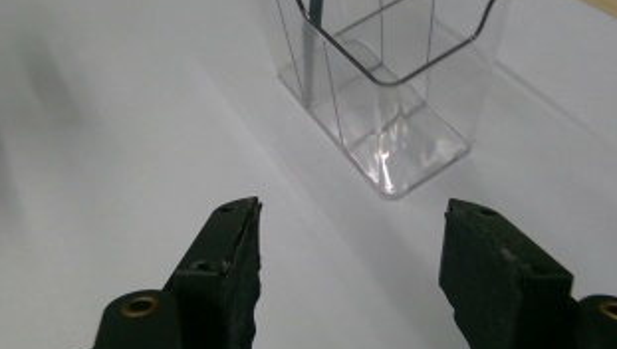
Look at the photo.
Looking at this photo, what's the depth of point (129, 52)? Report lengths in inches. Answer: Approximately 13.3 in.
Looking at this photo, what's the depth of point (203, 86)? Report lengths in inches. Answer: Approximately 11.9 in.
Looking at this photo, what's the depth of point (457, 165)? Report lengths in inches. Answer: Approximately 9.2 in.
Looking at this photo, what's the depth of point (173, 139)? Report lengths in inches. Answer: Approximately 11.0 in.
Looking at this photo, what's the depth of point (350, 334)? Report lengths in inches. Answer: Approximately 7.7 in.
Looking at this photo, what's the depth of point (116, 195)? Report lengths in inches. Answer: Approximately 10.4 in.
